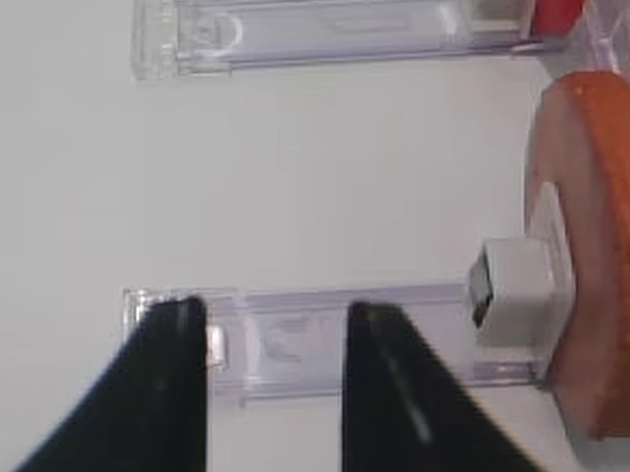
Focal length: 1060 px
<question>If I'm looking through this camera, how far away is the spot at pixel (351, 87)? No need to be exact.</question>
<answer>about 39cm</answer>
<question>What is the distance between the spot at pixel (35, 7) and the spot at pixel (451, 271), measured point to point? No need to be exact.</question>
<answer>about 20cm</answer>
<question>camera to the spot at pixel (35, 7) longer than camera to the spot at pixel (122, 379)? Return a boolean.</question>
<answer>true</answer>
<question>Please tell me the depth of the spot at pixel (59, 224) as seen from the camera. No need to be exact.</question>
<answer>about 37cm</answer>
<question>Is the spot at pixel (486, 148) less than 20cm from the camera? Return a boolean.</question>
<answer>false</answer>
<question>At what distance from the camera does the spot at pixel (211, 83) appear? No need to be exact.</question>
<answer>about 40cm</answer>
